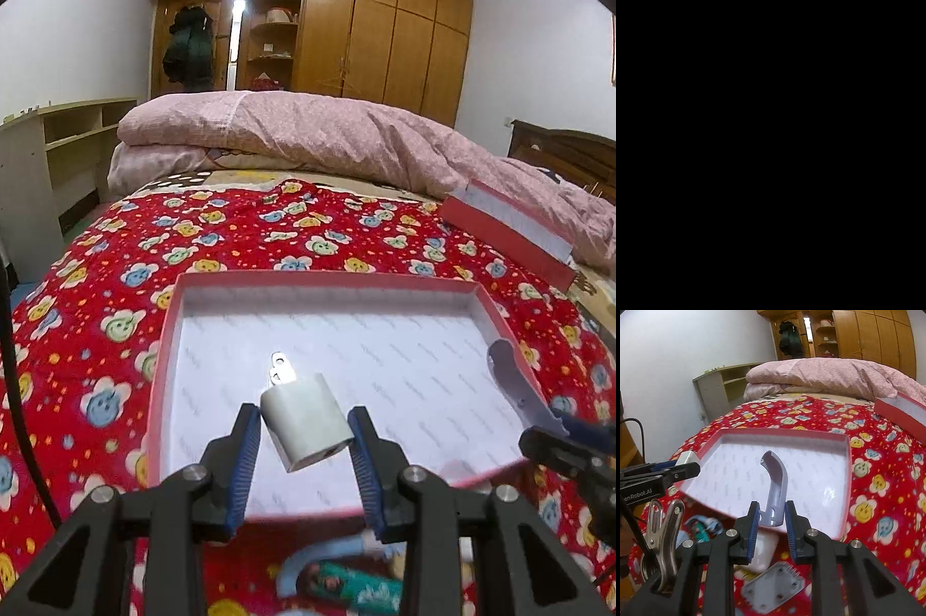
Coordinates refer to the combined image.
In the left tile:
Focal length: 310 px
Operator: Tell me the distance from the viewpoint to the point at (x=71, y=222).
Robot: about 149.9 cm
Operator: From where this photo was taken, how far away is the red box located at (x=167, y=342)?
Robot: about 19.0 cm
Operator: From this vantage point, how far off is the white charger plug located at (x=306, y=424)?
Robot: about 10.2 cm
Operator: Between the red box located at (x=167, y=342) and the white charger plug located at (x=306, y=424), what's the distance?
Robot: about 12.9 cm
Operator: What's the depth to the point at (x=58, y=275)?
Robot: about 28.1 cm
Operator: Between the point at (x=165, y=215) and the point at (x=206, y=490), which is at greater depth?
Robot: the point at (x=165, y=215)
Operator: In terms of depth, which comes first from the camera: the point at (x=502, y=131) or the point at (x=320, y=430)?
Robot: the point at (x=320, y=430)
